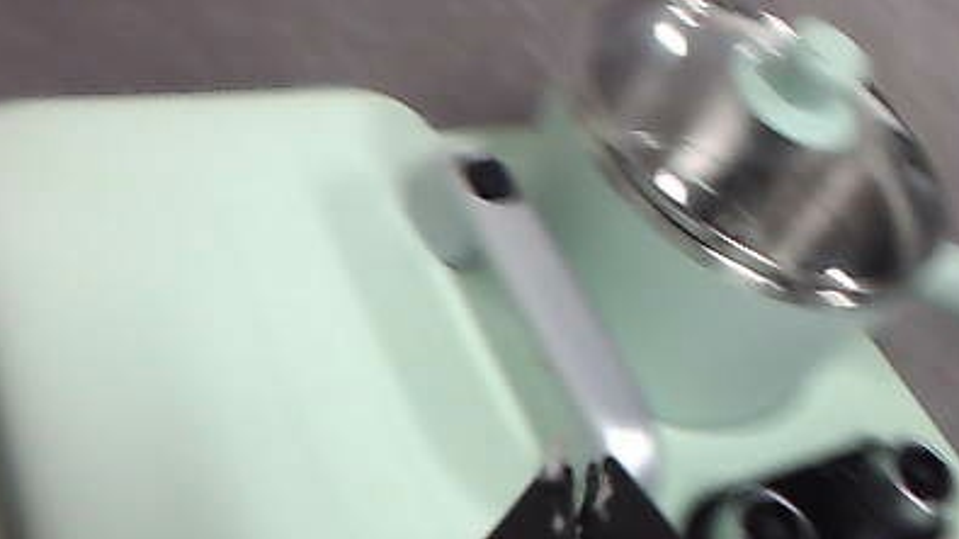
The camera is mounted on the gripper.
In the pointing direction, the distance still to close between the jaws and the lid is 28.2 cm.
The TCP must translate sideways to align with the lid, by 5.8 cm right.
